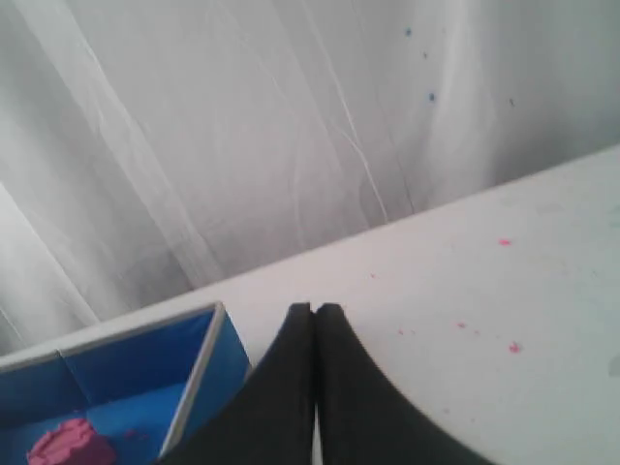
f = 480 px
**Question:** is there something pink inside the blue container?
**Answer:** Yes, there's a pink lump in it.

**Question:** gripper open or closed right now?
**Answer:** It looks closed, with the two dark fingers meeting in the middle.

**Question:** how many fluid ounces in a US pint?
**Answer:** There are 16 US fluid ounces in a US pint.

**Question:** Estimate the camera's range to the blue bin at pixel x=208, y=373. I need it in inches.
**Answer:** 15.9

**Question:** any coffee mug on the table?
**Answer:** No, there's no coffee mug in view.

